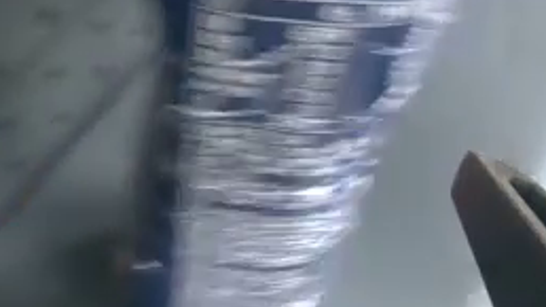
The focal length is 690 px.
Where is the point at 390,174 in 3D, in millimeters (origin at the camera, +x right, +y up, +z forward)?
(42, -8, 270)

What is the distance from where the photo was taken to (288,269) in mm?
158

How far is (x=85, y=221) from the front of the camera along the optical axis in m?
0.229

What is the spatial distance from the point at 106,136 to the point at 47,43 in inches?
2.42

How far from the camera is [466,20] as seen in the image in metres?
0.331

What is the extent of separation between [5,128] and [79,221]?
4.8 centimetres

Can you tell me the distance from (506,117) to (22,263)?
0.199 metres

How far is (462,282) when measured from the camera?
0.250 meters

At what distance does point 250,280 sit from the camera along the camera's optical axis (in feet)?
0.519

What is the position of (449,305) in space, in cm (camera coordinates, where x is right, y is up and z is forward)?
(5.8, -5.1, 24.3)

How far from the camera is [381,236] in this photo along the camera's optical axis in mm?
253

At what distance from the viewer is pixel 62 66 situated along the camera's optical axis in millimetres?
209

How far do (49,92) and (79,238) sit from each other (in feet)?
0.165

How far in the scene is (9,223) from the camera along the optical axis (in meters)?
0.222

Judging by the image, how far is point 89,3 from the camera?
0.208 m

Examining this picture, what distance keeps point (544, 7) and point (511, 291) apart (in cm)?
26.4

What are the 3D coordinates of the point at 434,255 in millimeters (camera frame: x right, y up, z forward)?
(55, -36, 254)
